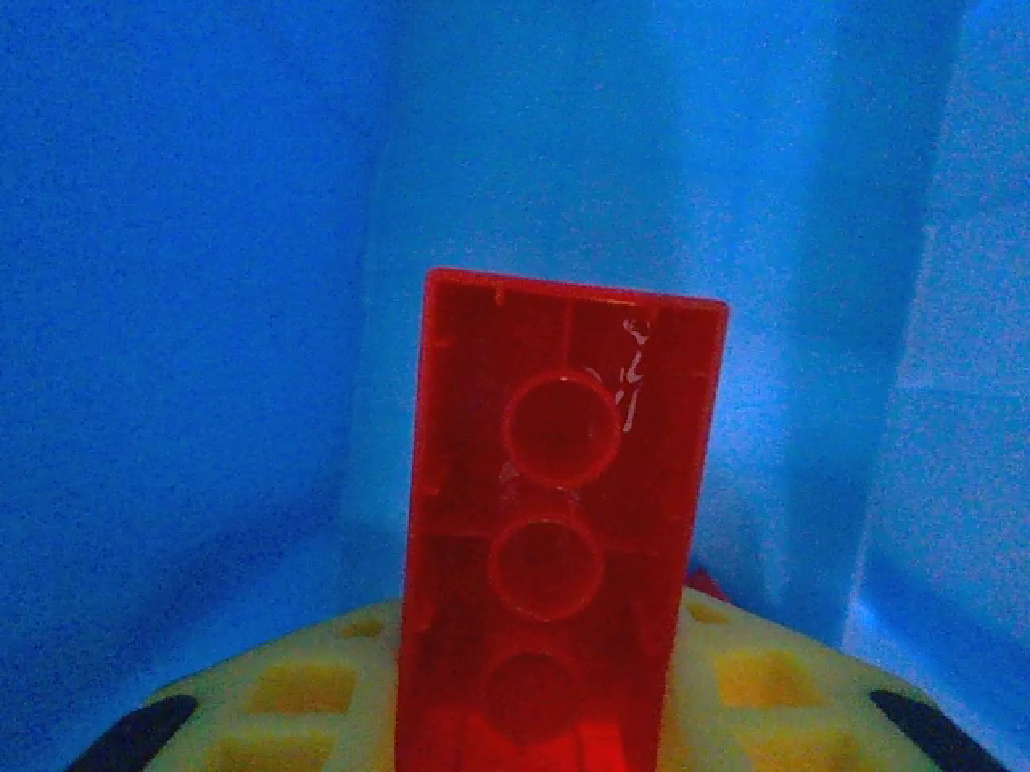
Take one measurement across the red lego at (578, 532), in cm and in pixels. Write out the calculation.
Actual size ≈ 3.0 cm
Endpoints: (410, 519), (687, 542)
Apparent size = √((687 - 410)² + (542 - 519)²) = 278 px
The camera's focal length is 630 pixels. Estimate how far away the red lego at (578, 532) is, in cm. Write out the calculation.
Depth = focal length × actual size / apparent size = 630 × 3.0 / 278 = 6.8 cm
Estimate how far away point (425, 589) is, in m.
0.067
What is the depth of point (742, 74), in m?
0.137
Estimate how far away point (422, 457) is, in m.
0.066
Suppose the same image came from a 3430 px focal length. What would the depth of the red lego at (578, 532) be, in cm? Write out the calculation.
Depth = focal length × actual size / apparent size = 3430 × 3.0 / 278 = 37.0 cm
